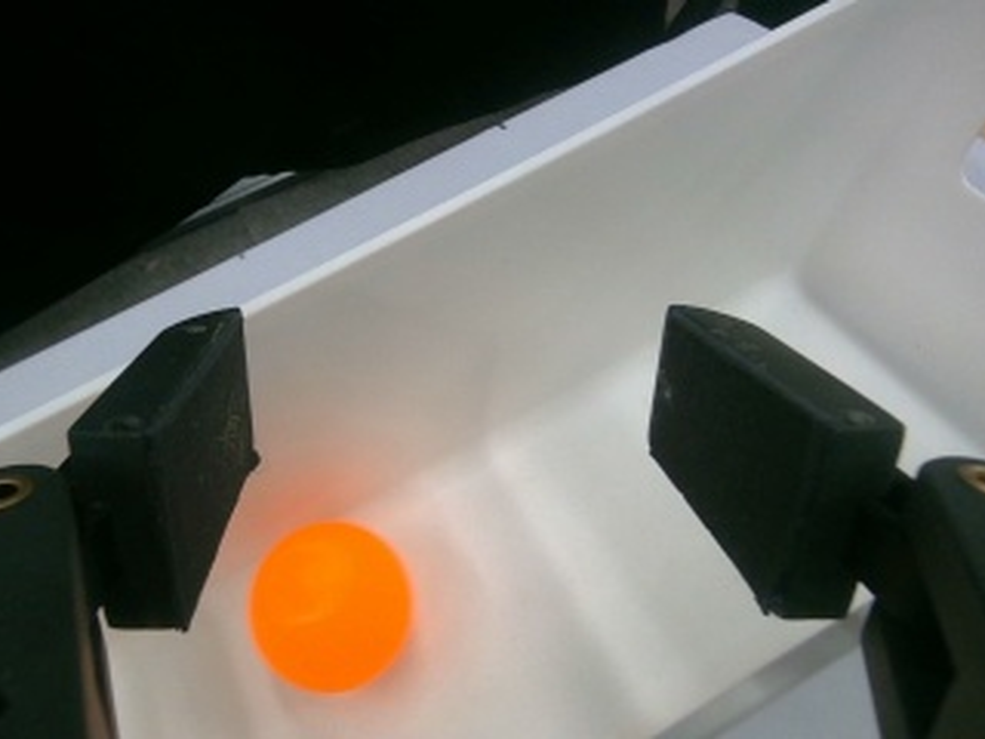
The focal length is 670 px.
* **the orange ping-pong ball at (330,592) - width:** 4.0 centimeters
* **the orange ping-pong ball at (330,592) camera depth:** 16.6 centimeters
